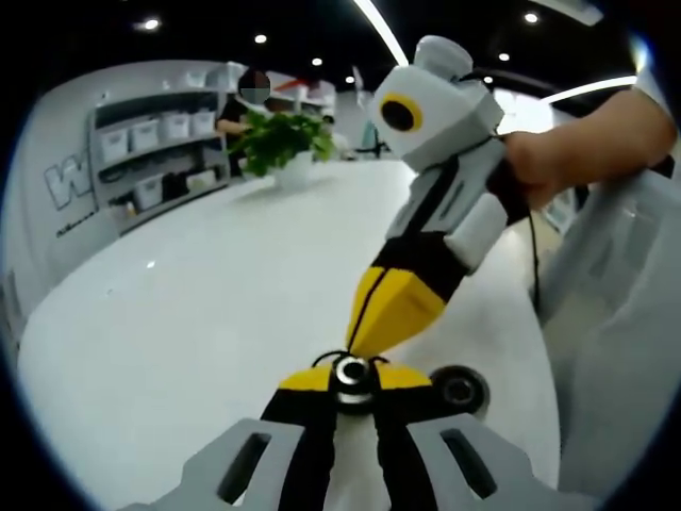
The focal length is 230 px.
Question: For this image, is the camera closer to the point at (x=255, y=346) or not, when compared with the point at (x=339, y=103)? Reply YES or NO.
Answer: YES

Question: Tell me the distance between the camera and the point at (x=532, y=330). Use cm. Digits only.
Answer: 14.5

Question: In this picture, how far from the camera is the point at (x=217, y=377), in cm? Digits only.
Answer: 13.2

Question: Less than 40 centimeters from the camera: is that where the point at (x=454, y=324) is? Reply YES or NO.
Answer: YES

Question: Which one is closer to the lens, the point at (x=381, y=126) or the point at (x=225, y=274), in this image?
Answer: point at (x=381, y=126)

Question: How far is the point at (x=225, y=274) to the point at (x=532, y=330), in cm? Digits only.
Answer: 35.1

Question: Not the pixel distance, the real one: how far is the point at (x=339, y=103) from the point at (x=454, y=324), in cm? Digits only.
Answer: 550.5

